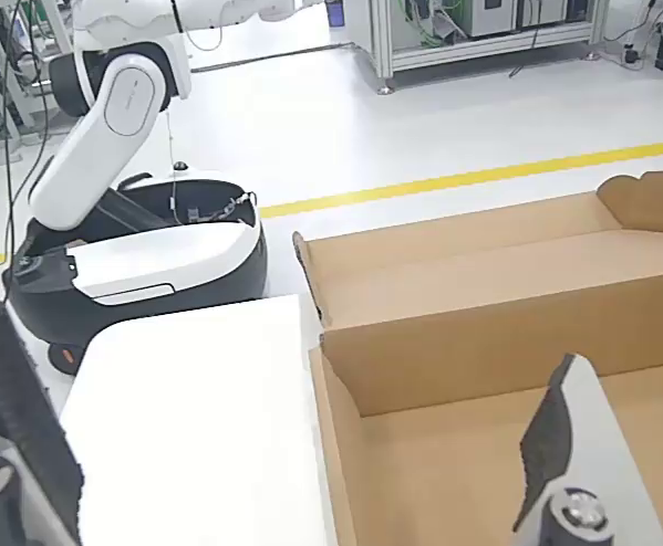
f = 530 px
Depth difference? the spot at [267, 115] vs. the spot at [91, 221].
1.59 m
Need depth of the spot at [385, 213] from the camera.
2.03 m
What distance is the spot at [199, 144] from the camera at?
2.81 m
